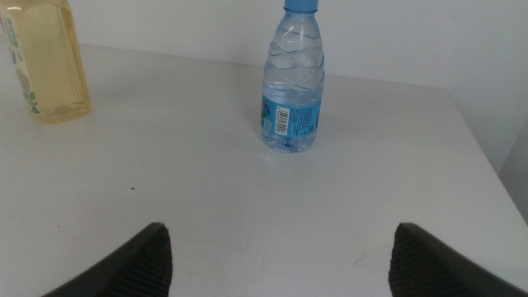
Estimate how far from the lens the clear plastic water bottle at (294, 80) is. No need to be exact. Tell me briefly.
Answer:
15in from the camera.
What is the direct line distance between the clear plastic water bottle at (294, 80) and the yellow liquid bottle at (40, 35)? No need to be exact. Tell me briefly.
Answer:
Just about 10in.
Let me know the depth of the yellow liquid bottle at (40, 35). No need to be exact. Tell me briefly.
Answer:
Maybe 15in.
